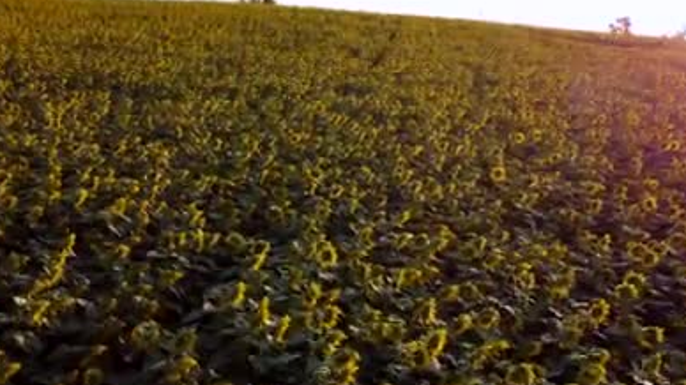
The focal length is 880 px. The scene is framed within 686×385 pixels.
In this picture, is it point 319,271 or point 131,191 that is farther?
point 131,191

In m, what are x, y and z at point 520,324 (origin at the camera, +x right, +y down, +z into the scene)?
(0.83, 0.62, 4.05)

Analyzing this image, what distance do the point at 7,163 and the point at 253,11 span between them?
18.5 meters

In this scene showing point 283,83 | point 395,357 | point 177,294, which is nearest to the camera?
point 395,357

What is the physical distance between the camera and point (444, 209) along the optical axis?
610 cm

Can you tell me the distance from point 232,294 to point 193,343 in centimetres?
58

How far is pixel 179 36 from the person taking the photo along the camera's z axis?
17407 millimetres

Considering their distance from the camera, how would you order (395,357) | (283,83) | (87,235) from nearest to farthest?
(395,357)
(87,235)
(283,83)

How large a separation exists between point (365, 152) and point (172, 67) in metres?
5.89

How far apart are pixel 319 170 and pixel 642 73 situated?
11.9 m

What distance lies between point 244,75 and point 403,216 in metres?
7.71

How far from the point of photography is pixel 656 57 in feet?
69.3

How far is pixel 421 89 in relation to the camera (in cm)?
1228

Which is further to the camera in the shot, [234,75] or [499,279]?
[234,75]

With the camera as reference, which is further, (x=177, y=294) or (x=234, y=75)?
(x=234, y=75)

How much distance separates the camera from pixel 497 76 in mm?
14622

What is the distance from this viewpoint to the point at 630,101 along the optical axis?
40.8 ft

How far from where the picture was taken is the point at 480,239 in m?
5.11

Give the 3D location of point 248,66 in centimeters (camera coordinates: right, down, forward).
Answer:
(-144, -193, 1368)

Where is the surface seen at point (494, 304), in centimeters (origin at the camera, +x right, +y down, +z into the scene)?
(75, 56, 432)

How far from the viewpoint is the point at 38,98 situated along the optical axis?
9597 millimetres

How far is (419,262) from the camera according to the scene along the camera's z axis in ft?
15.3

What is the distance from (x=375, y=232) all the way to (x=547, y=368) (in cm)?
186
